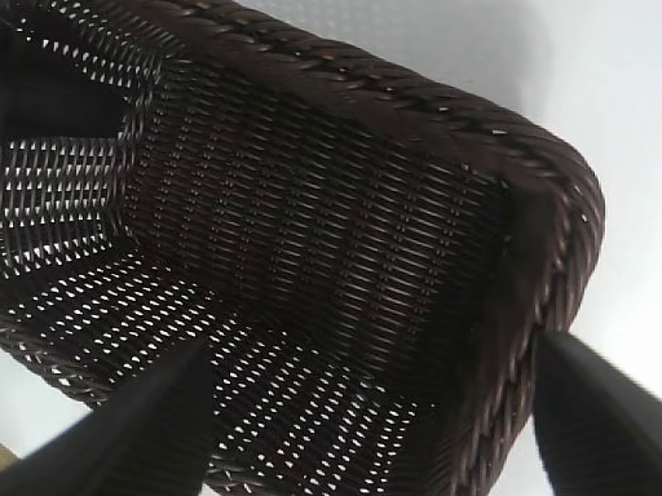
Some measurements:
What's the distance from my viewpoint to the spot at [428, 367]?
32 cm
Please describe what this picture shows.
The picture shows a close view from above into an empty, dark woven basket with a braided rim, with blurred gripper fingers at the lower edges.
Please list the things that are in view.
A dark brown woven basket on a pale surface and the dark, blurred gripper fingers are in view.
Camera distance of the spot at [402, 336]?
32 cm
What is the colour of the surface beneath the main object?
White or pale grey.
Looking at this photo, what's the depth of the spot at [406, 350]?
32 cm
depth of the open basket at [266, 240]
34 cm
